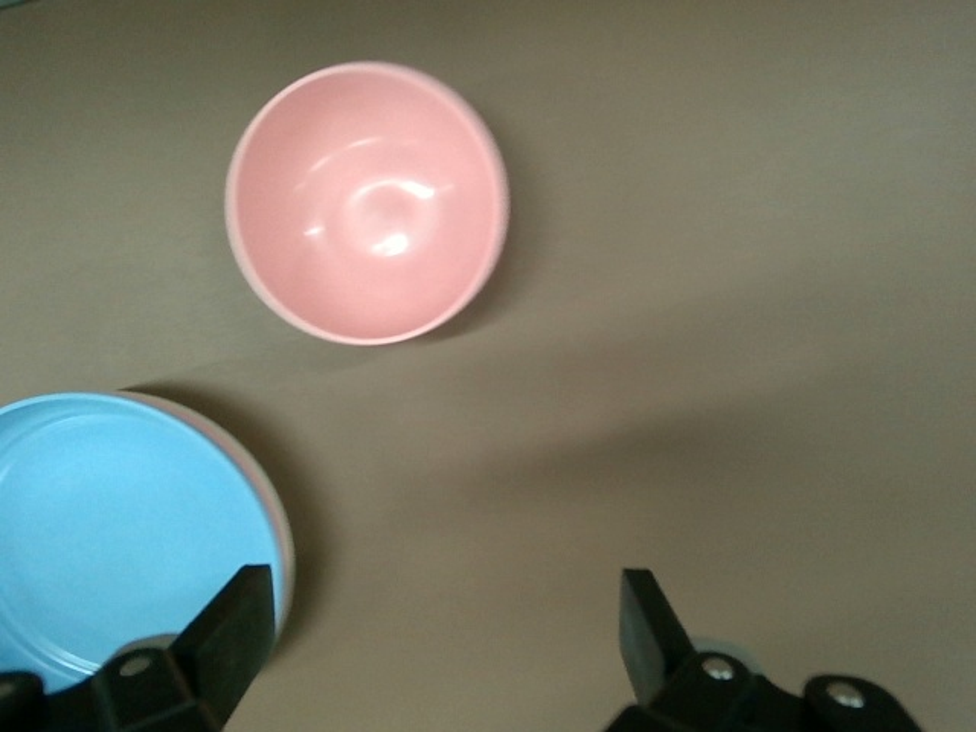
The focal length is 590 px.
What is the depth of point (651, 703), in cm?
9.2
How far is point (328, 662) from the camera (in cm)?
36.7
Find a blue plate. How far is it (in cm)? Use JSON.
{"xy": [130, 517], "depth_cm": 34.8}
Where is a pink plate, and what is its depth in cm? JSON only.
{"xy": [368, 186], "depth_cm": 32.9}
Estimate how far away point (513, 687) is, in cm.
36.8
